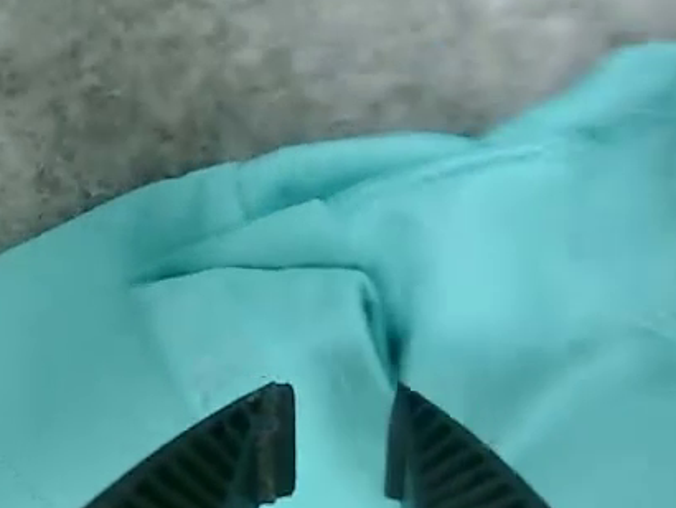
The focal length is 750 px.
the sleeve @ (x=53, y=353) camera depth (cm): 17.0
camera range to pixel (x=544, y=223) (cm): 15.4
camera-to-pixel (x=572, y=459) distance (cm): 15.9
